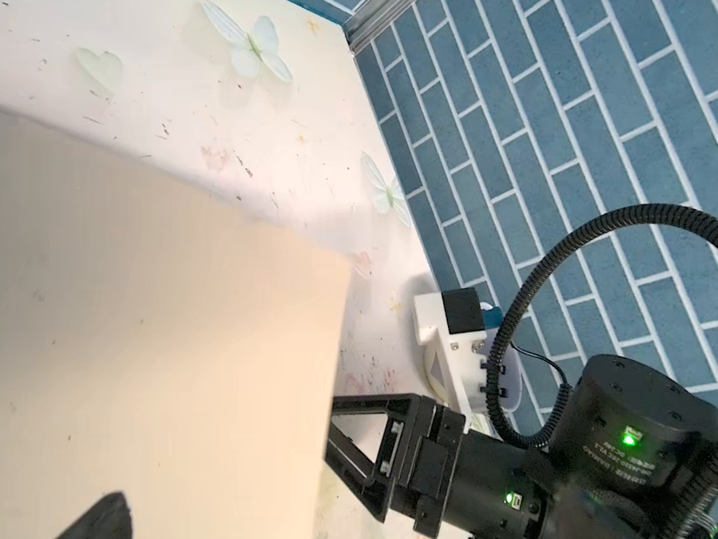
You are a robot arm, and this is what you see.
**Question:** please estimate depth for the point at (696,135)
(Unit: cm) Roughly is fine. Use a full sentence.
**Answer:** The camera sees the point at (696,135) at a depth of 49 cm.

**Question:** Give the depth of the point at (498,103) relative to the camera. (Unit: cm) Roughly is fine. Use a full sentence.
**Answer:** The range from the camera to the point at (498,103) is 60 cm.

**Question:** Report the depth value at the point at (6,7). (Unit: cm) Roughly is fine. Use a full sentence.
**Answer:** The camera is separated from the point at (6,7) by 27 cm.

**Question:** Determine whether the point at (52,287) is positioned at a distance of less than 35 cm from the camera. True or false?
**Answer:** true

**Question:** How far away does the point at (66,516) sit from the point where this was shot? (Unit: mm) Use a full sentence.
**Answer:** In camera coordinates, the point at (66,516) has a depth of 220 mm.

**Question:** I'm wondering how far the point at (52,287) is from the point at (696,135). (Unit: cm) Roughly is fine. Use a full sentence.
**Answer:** The direct distance between the point at (696,135) and the point at (52,287) works out to 62 cm.

